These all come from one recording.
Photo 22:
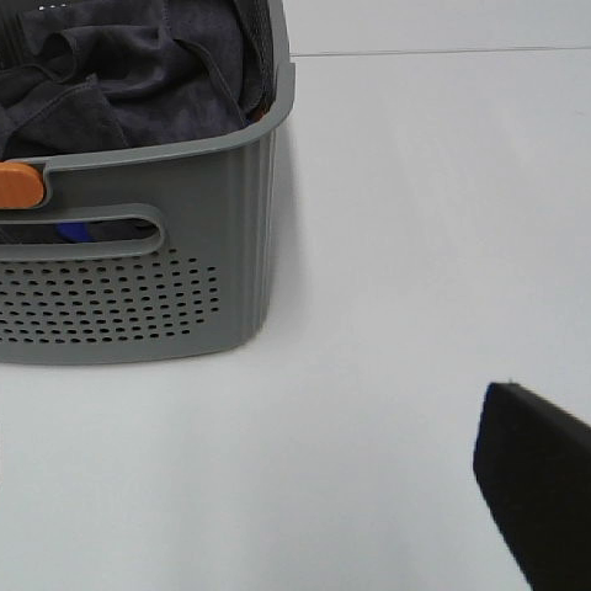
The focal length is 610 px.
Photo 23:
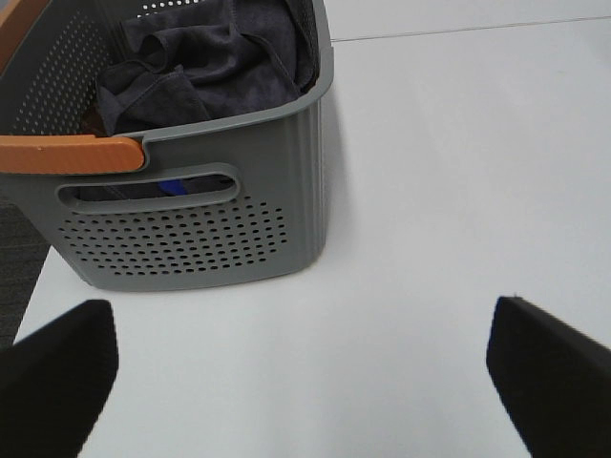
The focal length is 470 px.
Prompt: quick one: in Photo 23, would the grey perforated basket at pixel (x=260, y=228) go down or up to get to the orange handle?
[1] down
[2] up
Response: [2] up

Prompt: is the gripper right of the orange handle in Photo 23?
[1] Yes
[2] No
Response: [1] Yes

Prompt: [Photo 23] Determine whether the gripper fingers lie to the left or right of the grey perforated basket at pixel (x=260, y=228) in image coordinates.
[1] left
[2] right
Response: [2] right

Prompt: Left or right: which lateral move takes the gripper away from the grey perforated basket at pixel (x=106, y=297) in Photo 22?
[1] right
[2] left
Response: [1] right

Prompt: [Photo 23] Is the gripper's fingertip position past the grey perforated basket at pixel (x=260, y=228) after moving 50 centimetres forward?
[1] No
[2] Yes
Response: [2] Yes

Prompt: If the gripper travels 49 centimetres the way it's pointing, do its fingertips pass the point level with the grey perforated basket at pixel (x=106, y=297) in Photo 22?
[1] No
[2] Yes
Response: [2] Yes

